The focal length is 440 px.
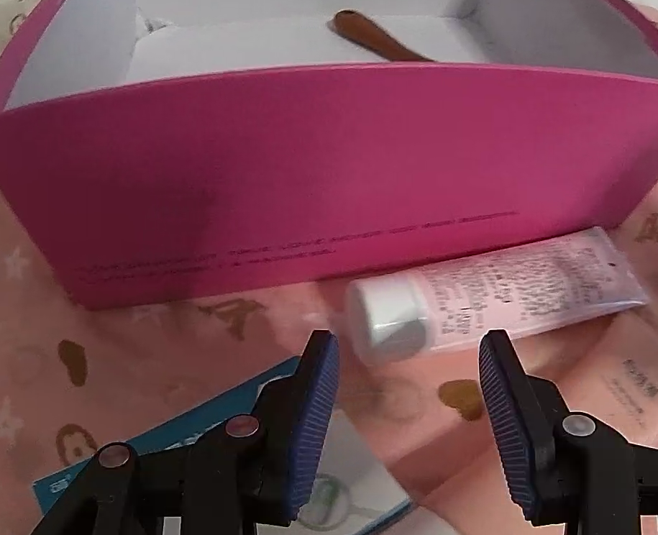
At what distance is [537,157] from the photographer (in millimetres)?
147

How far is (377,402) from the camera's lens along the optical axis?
0.164 m

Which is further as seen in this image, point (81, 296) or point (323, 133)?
point (81, 296)

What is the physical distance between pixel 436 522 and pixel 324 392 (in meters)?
0.055

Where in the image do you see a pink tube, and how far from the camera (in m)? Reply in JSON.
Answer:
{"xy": [494, 300], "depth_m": 0.160}

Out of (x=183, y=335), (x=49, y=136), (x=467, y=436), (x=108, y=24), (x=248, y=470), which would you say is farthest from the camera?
(x=108, y=24)

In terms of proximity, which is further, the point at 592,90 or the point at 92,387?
the point at 92,387

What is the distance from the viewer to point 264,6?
298 millimetres

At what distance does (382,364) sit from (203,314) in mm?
76

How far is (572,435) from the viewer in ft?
0.233

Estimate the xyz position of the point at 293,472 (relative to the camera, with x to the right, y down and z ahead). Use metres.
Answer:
(-0.008, 0.039, 0.078)

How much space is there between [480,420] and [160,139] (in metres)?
0.148

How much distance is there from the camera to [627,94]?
0.407 feet

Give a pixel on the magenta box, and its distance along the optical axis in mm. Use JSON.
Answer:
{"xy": [300, 169], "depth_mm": 131}

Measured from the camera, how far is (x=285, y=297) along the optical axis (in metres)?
0.188

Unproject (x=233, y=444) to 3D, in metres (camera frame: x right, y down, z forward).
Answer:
(-0.020, 0.035, 0.081)

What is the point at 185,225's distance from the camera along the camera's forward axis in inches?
5.66

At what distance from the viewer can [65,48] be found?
0.159m

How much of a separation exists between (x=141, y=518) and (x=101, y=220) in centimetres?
9.6
